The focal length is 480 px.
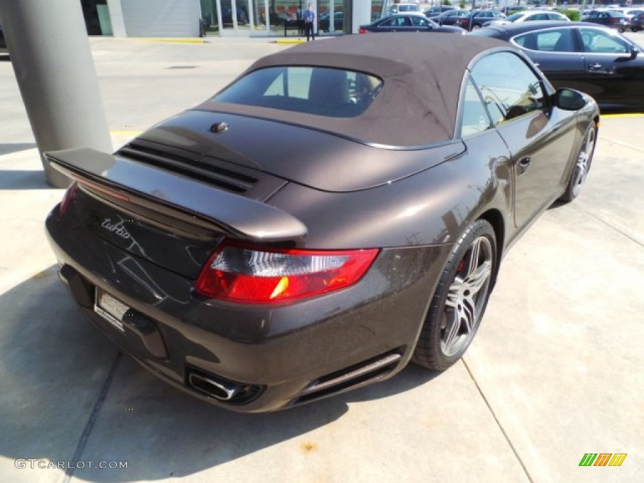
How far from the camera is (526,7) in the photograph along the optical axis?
46.1m

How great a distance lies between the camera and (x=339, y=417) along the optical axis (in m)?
2.16

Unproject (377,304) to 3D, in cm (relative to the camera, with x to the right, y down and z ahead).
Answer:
(20, 23, 178)

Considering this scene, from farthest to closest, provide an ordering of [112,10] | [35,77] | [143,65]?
[112,10]
[143,65]
[35,77]

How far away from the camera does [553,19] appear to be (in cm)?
1939

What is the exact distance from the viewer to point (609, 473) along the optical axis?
1915 millimetres

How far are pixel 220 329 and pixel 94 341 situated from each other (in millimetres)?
1341

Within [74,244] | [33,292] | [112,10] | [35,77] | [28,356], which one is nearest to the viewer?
[74,244]

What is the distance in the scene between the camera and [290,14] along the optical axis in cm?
2628

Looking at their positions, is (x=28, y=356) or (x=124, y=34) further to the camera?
(x=124, y=34)

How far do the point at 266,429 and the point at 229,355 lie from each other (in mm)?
634

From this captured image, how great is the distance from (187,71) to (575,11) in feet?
128

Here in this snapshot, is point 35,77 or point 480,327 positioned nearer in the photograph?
point 480,327

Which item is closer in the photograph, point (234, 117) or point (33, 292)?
point (234, 117)

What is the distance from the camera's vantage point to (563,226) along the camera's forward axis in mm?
4062

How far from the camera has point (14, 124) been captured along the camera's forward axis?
7.63 meters

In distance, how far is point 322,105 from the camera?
2.46m

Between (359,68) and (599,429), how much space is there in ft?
6.75

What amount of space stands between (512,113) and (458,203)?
1.22m

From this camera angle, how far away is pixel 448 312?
7.56 feet

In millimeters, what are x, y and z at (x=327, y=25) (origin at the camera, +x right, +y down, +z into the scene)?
(336, -12141, 27250)

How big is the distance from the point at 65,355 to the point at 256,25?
27.0 metres

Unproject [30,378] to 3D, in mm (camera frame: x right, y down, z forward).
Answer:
(-1414, 663, 2352)
